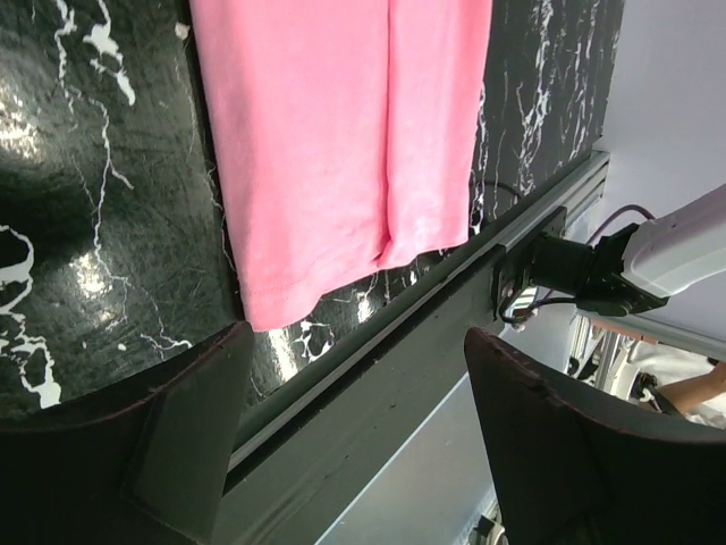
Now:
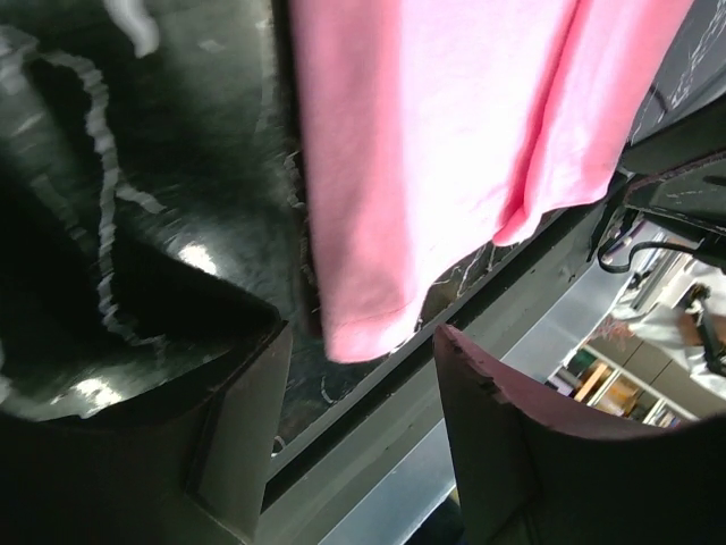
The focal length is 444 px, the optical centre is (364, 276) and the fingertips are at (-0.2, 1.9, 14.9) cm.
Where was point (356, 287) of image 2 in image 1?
[259, 262]
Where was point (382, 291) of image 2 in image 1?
[278, 266]
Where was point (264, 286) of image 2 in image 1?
[197, 258]
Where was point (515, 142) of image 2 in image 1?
[372, 191]
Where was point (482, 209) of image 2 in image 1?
[359, 236]
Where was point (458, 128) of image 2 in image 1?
[322, 171]
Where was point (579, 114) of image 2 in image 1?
[423, 180]
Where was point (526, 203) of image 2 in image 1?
[392, 234]
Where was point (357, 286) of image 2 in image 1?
[260, 261]
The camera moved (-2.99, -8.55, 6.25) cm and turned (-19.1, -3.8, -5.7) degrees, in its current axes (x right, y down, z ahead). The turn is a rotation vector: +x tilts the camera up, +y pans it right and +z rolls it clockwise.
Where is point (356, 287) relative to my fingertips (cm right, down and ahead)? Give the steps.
In image 1: (259, 262)
Lens distortion: small
Without the rotation = (259, 262) rotated by (19.1, 3.8, 5.7) degrees = (293, 98)
Disparity in y = 98 - 287 = -189 px
Pixels from centre = 98 - 276 = -178 px
Depth = (focal length · move down - pixels from centre · move ahead) / disparity = (444 · (-8.55) - (-178) · 6.25) / (-189) = (-3796.2 - (-1112.5)) / (-189) = -2683.7 / (-189) = 14.2 cm
Right of the camera = (x - centre x) · depth / focal length = (356 - 364) · 14.2 / 444 = -0.3 cm
Down from the camera = (y - centre y) · depth / focal length = (287 - 276) · 14.2 / 444 = 0.4 cm
Offset = (right, down, depth) - fingertips = (-0.3, 0.4, 14.2) - (-0.2, 1.9, 14.9) = (-0.1, -1.5, -0.7) cm
Between the fingers? maybe
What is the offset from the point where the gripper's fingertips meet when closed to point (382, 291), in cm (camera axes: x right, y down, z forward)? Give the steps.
In image 1: (278, 266)
Lens distortion: small
Without the rotation = (278, 266) rotated by (19.1, 3.8, 5.7) degrees = (313, 104)
Disparity in y = 104 - 291 = -187 px
Pixels from centre = 104 - 276 = -172 px
Depth = (focal length · move down - pixels from centre · move ahead) / disparity = (444 · (-8.55) - (-172) · 6.25) / (-187) = (-3796.2 - (-1075)) / (-187) = -2721.2 / (-187) = 14.6 cm
Right of the camera = (x - centre x) · depth / focal length = (382 - 364) · 14.6 / 444 = 0.6 cm
Down from the camera = (y - centre y) · depth / focal length = (291 - 276) · 14.6 / 444 = 0.5 cm
Offset = (right, down, depth) - fingertips = (0.6, 0.5, 14.6) - (-0.2, 1.9, 14.9) = (0.8, -1.4, -0.3) cm
Between the fingers? maybe
